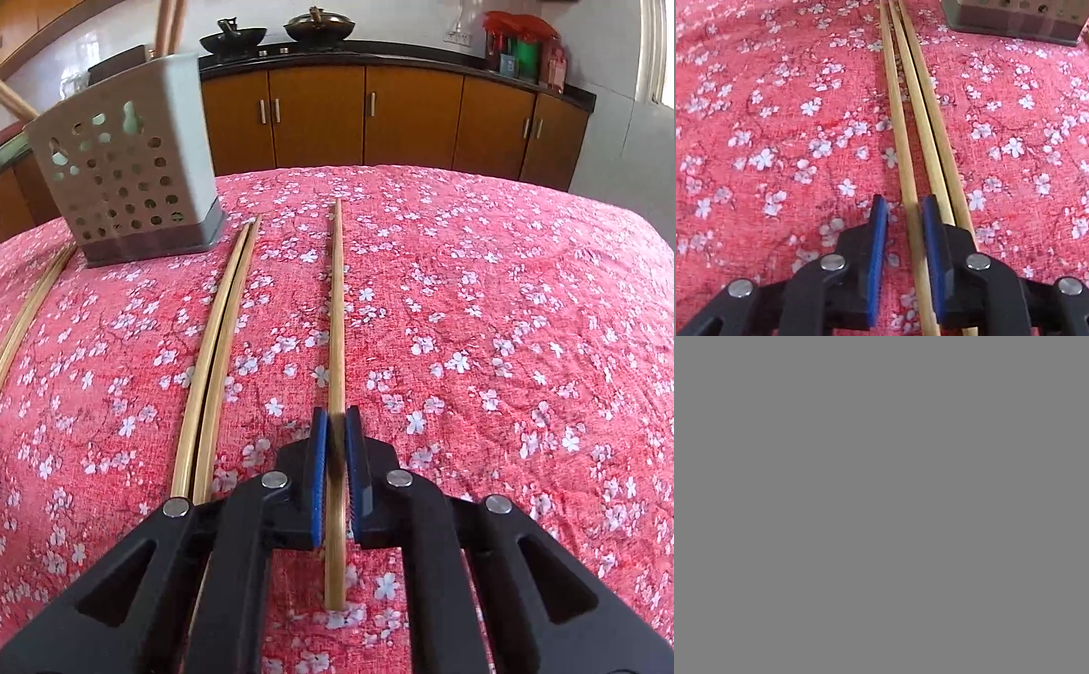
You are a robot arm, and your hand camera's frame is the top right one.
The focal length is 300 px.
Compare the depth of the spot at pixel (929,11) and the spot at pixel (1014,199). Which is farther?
The spot at pixel (929,11) is the more distant one.

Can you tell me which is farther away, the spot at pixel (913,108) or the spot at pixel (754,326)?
My answer is the spot at pixel (913,108).

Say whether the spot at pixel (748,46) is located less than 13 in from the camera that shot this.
yes

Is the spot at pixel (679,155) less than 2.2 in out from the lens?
no

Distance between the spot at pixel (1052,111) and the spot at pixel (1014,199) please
2.9 in or so.

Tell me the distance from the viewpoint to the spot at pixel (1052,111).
6.5 in or so.

